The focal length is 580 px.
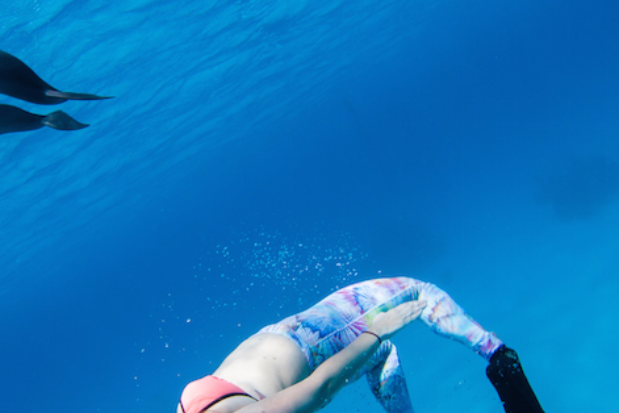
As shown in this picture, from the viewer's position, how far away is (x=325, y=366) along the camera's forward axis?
2636 millimetres

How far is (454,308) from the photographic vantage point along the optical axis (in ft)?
13.3

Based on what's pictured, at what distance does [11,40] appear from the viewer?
13.7 metres

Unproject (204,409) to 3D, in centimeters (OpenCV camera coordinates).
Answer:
(-48, 93, 253)

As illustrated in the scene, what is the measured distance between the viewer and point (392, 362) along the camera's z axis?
3830 millimetres

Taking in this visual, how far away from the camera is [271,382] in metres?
3.11

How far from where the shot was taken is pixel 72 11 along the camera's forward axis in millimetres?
14134

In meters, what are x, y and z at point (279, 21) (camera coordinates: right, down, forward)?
(-1.41, -7.43, 24.67)

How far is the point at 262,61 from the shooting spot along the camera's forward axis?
28.6 meters

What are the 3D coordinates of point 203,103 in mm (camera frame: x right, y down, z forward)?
(-5311, -4958, 28454)

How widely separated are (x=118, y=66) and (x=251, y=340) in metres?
16.5

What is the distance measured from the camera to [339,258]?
5624 cm

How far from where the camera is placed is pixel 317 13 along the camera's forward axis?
27.0m
